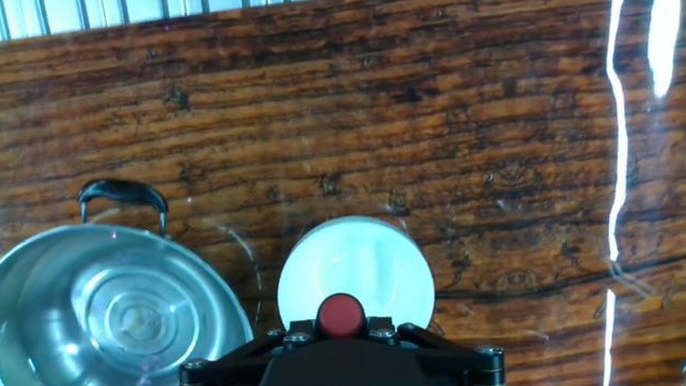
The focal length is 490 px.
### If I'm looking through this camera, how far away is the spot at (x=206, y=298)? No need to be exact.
52 centimeters

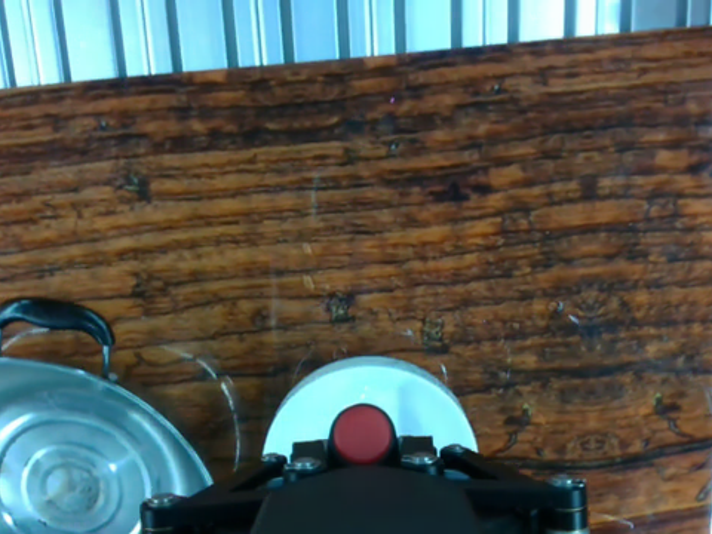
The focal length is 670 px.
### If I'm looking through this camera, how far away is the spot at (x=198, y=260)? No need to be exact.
50 centimeters

